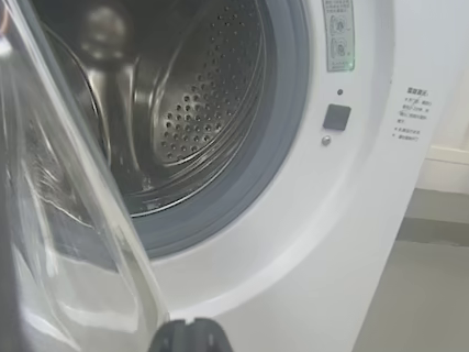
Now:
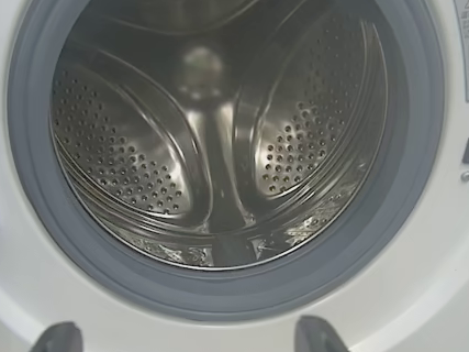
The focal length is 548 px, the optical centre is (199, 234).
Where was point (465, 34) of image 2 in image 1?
[327, 9]
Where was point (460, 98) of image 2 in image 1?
[322, 67]
